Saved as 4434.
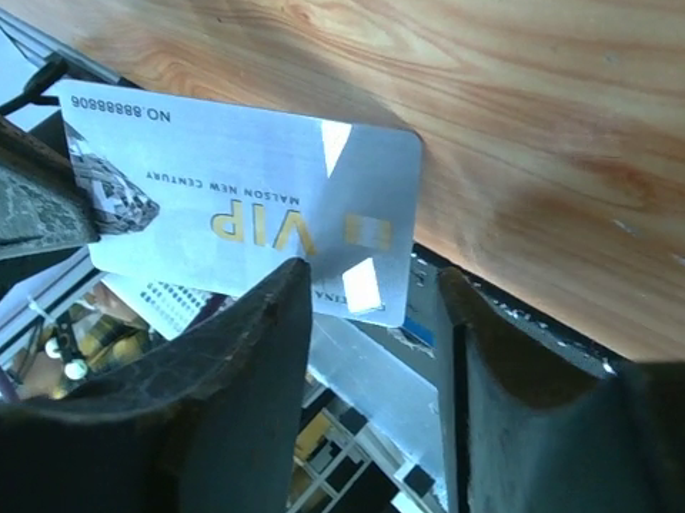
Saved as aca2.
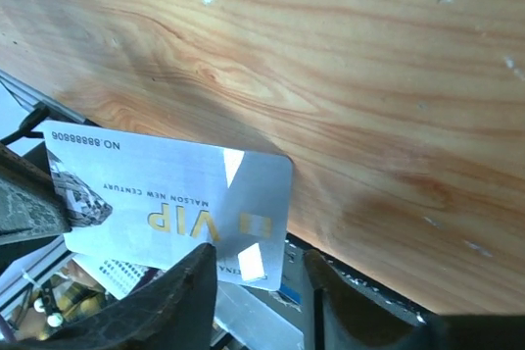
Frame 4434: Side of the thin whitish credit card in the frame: left.
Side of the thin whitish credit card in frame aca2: left.
